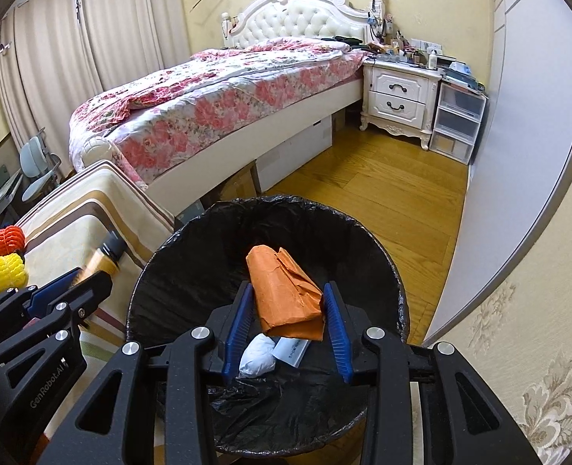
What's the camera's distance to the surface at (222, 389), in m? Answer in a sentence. The z-distance from the camera to the surface at (222, 389) is 0.20 m.
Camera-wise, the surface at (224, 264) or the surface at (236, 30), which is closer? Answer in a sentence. For the surface at (224, 264) versus the surface at (236, 30), closer to the camera is the surface at (224, 264).
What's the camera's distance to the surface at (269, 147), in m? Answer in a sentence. The image puts the surface at (269, 147) at a depth of 1.01 m.
